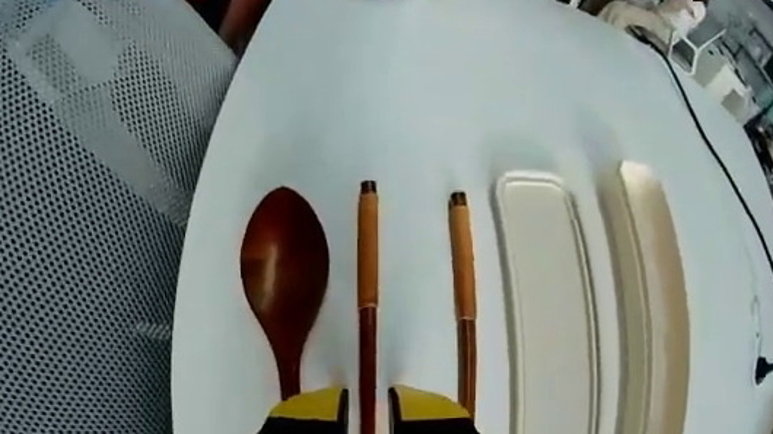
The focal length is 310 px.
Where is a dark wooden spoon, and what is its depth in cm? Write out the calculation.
Pixel: (285, 252)
Edge pixels: (245, 293), (324, 293)
Size in the image = 324 - 245 = 79 px
Actual size ~ 3.5 cm
Distance from the camera = focal length * actual size / size in the image = 310 * 3.5 / 79 = 13.7 cm
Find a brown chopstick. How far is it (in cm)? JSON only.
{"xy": [369, 194], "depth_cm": 14.8}
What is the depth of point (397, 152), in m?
0.161
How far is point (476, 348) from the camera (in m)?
0.127
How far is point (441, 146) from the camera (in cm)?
16.3
